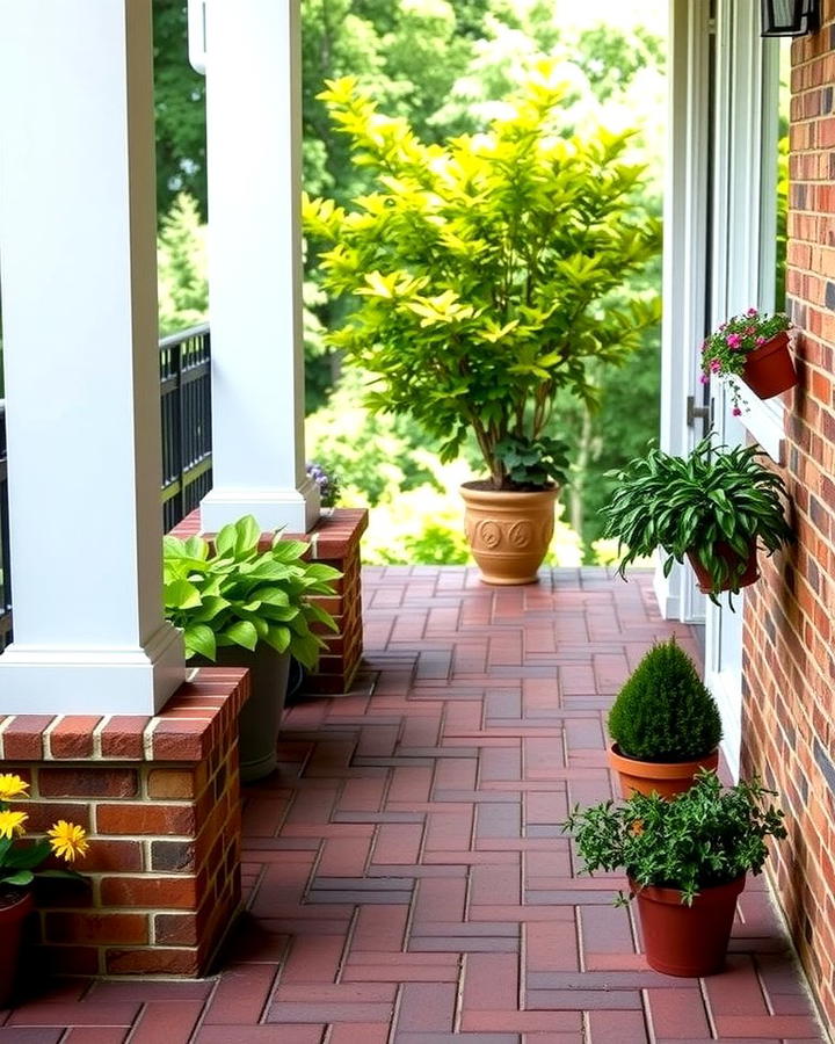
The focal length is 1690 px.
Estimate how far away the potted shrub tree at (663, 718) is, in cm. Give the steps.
Edge pixels: (669, 639), (669, 797)
True span ~ 39.1 cm
Span in pixels = 797 - 639 = 158 px
Depth = focal length * true span / span in pixels = 1690 * 39.1 / 158 = 418.2 cm
